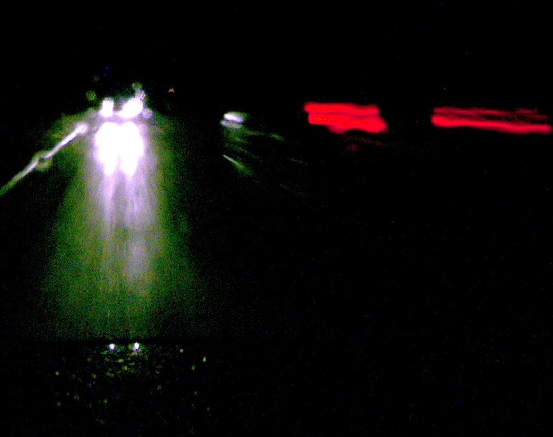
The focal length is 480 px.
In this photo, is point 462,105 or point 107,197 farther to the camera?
point 107,197

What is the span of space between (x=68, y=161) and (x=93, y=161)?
656mm

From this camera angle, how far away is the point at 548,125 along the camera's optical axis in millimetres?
4920

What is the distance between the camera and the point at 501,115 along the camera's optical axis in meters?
4.75

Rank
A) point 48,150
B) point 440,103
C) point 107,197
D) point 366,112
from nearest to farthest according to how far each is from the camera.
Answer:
point 440,103, point 366,112, point 107,197, point 48,150

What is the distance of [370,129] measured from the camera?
519cm

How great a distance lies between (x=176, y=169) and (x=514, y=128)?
23.1 ft

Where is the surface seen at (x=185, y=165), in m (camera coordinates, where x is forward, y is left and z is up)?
(11.02, 1.97, 1.11)

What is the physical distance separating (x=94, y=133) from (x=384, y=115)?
17.5 metres

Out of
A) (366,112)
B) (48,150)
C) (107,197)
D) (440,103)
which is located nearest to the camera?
(440,103)

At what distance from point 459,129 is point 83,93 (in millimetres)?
73270

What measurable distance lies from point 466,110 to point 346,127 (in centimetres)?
133

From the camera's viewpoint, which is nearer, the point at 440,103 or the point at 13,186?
the point at 440,103

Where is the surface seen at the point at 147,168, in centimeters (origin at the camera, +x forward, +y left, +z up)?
(1070, 279, 100)

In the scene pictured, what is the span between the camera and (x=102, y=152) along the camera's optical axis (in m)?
13.2

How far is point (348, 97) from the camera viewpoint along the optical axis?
220 inches

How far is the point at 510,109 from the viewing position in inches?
188

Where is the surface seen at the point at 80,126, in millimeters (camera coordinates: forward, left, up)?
(22117, 9287, 4113)

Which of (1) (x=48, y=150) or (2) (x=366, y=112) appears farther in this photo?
(1) (x=48, y=150)

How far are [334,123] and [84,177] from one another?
570cm

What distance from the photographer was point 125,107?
97.3 ft

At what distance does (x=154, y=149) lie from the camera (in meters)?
14.2

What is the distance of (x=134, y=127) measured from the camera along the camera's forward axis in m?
24.5
